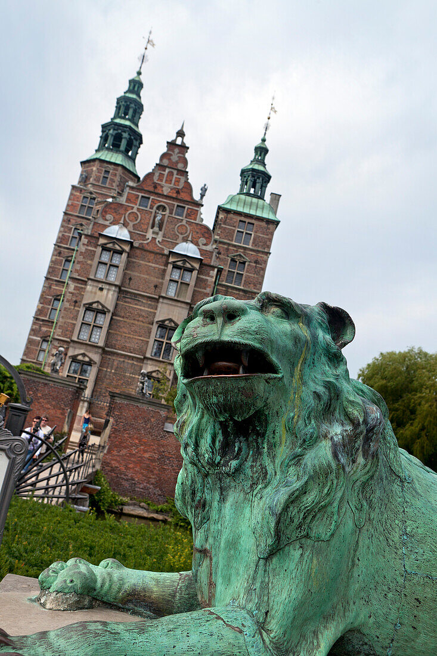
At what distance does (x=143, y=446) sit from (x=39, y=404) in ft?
17.1

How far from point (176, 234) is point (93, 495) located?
57.2ft

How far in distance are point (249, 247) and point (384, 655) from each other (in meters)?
30.8

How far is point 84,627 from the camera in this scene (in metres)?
1.42

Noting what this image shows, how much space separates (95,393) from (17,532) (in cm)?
1906

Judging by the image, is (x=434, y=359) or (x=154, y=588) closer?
(x=154, y=588)

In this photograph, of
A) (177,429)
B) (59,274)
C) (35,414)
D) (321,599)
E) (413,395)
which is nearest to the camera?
(321,599)

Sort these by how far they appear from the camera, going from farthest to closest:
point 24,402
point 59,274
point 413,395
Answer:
point 59,274 → point 413,395 → point 24,402

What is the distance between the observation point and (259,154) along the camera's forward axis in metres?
38.8

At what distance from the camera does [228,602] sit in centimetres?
163

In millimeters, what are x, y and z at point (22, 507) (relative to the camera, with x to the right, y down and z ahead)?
(-3269, 2996, 8805)

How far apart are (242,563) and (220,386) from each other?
564mm

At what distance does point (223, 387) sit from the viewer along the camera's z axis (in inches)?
63.0

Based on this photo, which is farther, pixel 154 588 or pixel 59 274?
pixel 59 274

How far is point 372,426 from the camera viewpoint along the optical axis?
5.92ft

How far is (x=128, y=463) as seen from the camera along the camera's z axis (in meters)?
15.7

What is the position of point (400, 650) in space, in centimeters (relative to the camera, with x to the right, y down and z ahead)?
(62, 109, 179)

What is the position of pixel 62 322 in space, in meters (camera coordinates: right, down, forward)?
(-8.05, -0.29, 27.23)

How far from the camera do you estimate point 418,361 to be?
2594 cm

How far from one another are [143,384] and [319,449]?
19312 mm

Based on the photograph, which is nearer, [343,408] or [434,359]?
[343,408]

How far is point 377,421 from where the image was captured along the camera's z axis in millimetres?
1812

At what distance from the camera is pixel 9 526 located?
729 cm
